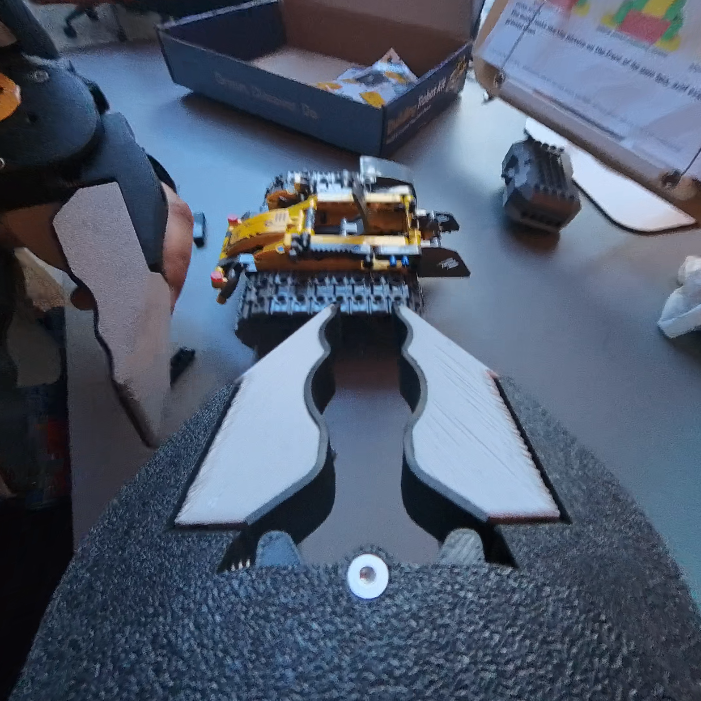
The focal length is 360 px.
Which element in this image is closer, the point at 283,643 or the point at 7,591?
the point at 283,643

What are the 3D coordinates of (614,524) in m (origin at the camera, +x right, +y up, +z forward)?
(0.046, -0.030, 0.060)

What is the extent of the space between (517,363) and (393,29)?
1.679 feet

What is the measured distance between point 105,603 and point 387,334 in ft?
0.703

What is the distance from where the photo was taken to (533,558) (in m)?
0.057

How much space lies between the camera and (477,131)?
43.3 centimetres

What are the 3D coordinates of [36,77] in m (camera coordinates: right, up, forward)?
(-0.122, 0.107, 0.147)

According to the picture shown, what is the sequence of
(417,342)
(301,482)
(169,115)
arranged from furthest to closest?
(169,115)
(417,342)
(301,482)

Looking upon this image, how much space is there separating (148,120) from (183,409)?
0.412m

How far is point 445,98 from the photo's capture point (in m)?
0.452

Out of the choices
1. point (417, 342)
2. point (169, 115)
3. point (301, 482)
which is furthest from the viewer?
point (169, 115)

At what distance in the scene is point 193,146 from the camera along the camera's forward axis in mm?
420

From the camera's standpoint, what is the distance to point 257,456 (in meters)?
0.076

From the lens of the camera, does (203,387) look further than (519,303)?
No

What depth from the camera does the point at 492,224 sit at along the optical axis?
33.6 cm

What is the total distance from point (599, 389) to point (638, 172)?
0.180 metres

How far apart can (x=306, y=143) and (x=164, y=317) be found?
361mm

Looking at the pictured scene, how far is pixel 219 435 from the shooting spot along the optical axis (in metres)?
0.081

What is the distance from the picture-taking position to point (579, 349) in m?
0.257

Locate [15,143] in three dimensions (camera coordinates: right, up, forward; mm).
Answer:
(-123, 76, 140)

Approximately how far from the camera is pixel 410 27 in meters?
0.474

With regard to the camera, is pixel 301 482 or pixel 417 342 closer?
pixel 301 482

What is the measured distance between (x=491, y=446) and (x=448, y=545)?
0.025 meters
